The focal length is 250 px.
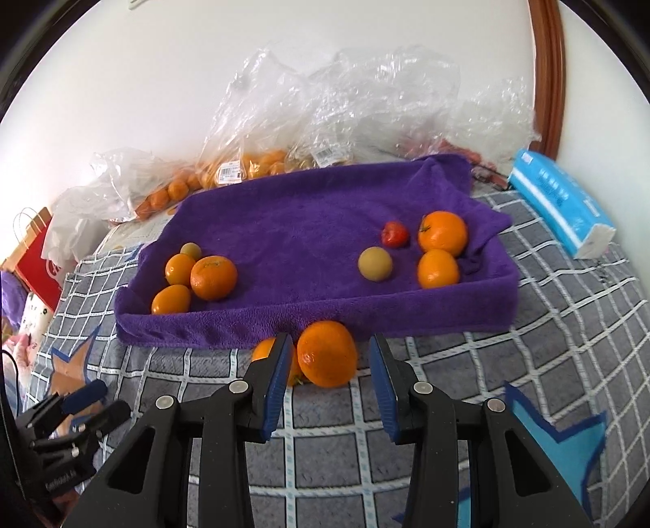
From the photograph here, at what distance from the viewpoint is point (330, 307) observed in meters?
0.147

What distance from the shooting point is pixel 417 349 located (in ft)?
0.516

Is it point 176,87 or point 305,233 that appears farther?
point 176,87

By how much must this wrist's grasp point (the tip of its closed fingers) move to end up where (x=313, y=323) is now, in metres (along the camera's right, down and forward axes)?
(-0.011, -0.008, 0.019)

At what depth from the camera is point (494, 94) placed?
27.1 centimetres

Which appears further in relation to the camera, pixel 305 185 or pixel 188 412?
pixel 305 185

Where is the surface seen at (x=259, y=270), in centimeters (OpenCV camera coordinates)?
(-6.4, -0.5, 22.1)

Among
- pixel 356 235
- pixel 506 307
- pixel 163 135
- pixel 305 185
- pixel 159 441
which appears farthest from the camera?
pixel 163 135

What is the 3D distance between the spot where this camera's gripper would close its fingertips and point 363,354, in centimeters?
4.1

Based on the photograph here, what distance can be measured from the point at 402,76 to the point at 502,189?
0.199m

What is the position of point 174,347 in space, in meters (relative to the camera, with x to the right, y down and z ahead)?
(-0.129, 0.058, 0.172)

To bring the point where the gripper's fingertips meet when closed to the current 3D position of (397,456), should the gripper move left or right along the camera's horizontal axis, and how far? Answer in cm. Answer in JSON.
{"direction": "right", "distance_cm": 3.6}

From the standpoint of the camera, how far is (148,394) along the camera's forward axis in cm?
14.2

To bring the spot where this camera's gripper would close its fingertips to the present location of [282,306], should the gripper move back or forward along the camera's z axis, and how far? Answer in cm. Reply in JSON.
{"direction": "forward", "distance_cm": 2.0}

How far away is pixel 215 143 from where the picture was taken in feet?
1.125

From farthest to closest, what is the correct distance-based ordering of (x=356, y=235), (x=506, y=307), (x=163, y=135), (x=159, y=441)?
(x=163, y=135), (x=356, y=235), (x=506, y=307), (x=159, y=441)

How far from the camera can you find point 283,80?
288mm

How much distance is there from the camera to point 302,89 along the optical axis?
310 mm

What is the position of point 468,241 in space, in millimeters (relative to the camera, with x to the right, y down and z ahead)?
(115, -29, 185)

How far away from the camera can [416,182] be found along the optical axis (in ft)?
0.885

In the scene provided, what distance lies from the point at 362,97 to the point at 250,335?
0.305m

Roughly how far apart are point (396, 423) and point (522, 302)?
0.544ft

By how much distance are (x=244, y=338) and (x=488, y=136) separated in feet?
1.493

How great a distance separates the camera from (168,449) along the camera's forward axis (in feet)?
0.145

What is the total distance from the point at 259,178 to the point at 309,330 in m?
0.225

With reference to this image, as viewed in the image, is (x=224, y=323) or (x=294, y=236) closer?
(x=224, y=323)

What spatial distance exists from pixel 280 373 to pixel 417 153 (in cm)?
33.5
